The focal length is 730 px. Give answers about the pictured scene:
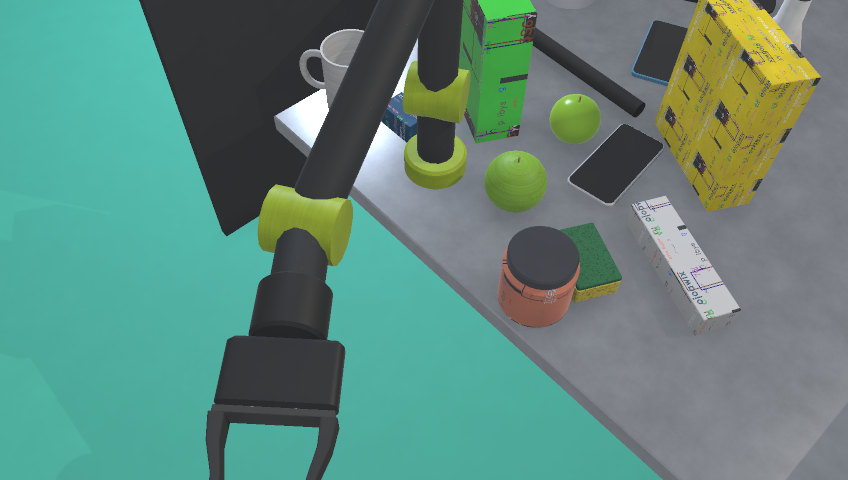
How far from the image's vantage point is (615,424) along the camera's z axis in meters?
0.793

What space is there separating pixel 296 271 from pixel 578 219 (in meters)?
0.456

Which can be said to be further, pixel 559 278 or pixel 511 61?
pixel 511 61

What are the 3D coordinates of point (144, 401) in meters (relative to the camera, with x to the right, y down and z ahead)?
(-0.566, 0.327, 1.476)

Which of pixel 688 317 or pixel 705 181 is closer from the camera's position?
pixel 688 317

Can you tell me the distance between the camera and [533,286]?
0.790m

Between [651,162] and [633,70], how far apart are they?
19.0 centimetres

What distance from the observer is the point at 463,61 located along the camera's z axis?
3.315 feet

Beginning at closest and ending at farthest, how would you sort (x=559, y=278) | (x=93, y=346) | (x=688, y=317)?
(x=559, y=278), (x=688, y=317), (x=93, y=346)

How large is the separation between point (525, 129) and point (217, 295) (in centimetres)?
88.3

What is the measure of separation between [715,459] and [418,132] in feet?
1.687

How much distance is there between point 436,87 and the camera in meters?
0.860

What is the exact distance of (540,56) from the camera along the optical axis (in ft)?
3.768

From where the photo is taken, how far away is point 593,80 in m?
1.087

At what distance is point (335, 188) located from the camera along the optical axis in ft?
2.196

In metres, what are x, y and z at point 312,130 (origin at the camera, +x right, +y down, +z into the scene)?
(-0.161, -0.158, 1.049)

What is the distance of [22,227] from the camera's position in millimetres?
1737
